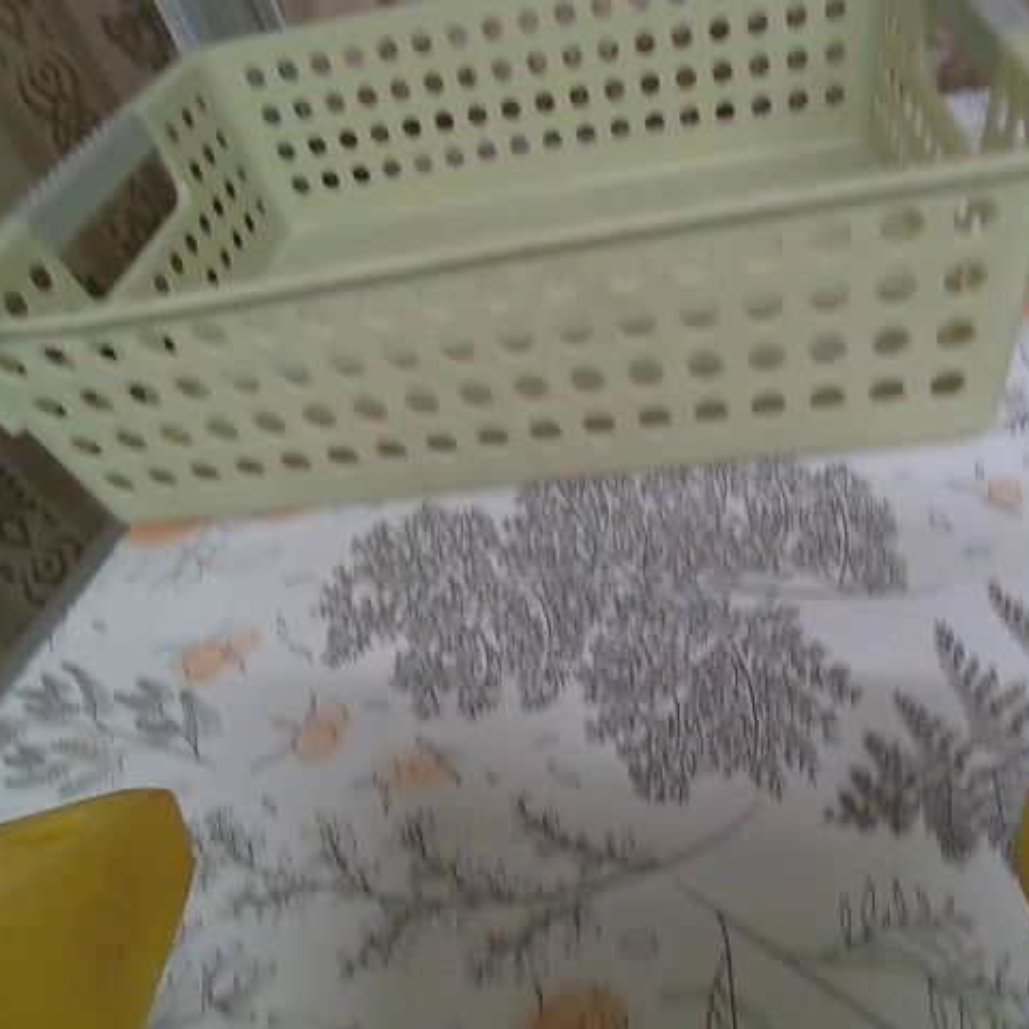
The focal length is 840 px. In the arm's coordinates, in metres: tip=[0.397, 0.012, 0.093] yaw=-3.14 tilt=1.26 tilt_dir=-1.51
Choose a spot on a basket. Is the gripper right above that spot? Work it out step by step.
Basket: pixel (532, 322)
Going straight down, the gripper lands at: (677, 1021)
Offset right in the picture ≈ -0.016 m
Offset up in the picture ≈ 0.133 m
Picture right, in the arm's axes = (cos(yaw), sin(yaw)) = (cos(-3.14), sin(-3.14)) = (-1.000, -0.002)
Picture up, in the arm's axes = (-sin(yaw), cos(yaw)) = (0.002, -1.000)
Move = offset right * picture right + offset up * picture up = -0.016 * (-1.000, -0.002) + 0.133 * (0.002, -1.000) = (0.016, -0.133) m
Goal = tip + move = (0.397, 0.012) + (0.016, -0.133) = (0.413, -0.121) m
Distance to move = sqrt(0.016^2 + (-0.133)^2) = 0.134 m
Lined up (within 0.02 m)? 0.134 >= 0.02, so no
